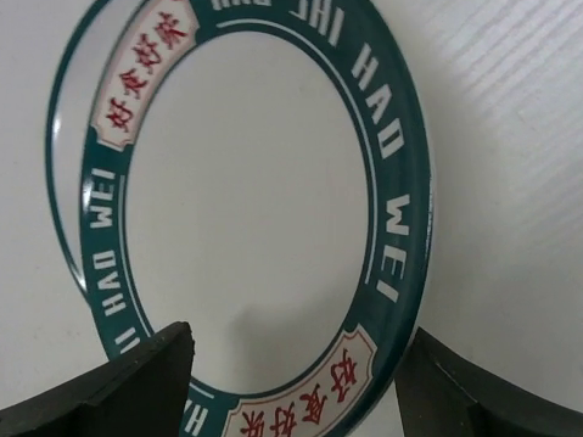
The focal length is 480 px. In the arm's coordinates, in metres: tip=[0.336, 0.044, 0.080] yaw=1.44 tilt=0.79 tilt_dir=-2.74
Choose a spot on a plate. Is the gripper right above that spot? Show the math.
Plate: pixel (269, 224)
Where the gripper would land: (339, 299)
Gap right in the image ≈ -0.030 m
Gap up in the image ≈ 0.026 m
Image right, in the arm's axes = (cos(yaw), sin(yaw)) = (cos(1.44), sin(1.44)) = (0.130, 0.991)
Image up, in the arm's axes = (-sin(yaw), cos(yaw)) = (-0.991, 0.130)
Move = gap right × image right + gap up × image up = -0.030 × (0.130, 0.991) + 0.026 × (-0.991, 0.130) = (-0.030, -0.026) m
Goal = tip + move = (0.336, 0.044) + (-0.030, -0.026) = (0.306, 0.018) m
Length of the move = √((-0.030)² + (-0.026)²) = 0.040 m
Lined up (within 0.02 m)? 0.040 ≥ 0.02, so no
